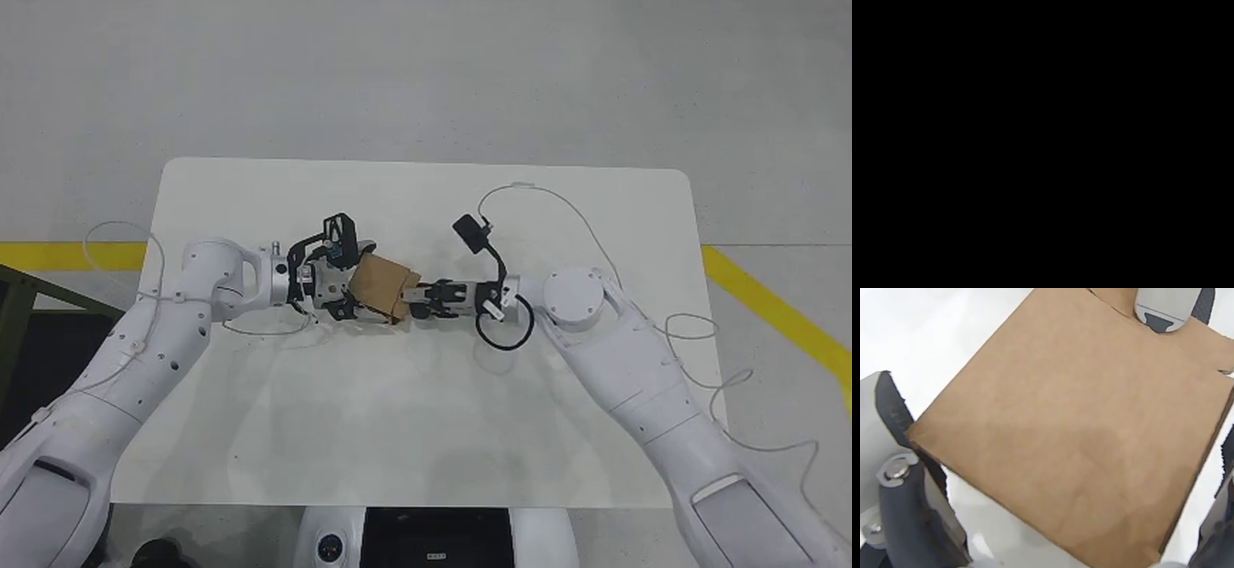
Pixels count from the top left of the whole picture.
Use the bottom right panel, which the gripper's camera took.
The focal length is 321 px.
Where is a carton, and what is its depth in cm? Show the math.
Location: (1075, 429)
Edge pixels: (991, 336), (1196, 476)
Apparent size = √((1196 - 991)² + (476 - 336)²) = 248 px
Actual size ≈ 7.9 cm
Depth = focal length · actual size / apparent size = 321 · 7.9 / 248 = 10.2 cm
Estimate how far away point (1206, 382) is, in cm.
11.2
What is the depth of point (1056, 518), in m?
0.084
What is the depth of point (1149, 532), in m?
0.088
